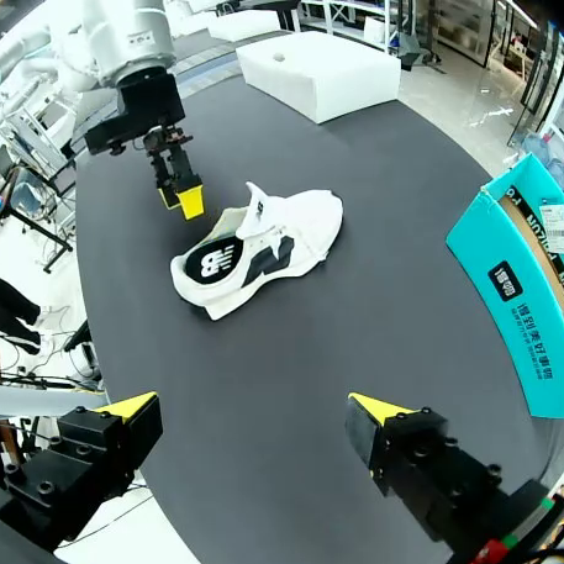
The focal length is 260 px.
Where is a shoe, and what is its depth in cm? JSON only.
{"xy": [261, 247], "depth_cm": 34.2}
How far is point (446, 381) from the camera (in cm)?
30.8
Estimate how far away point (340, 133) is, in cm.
47.7
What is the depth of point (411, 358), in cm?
33.3
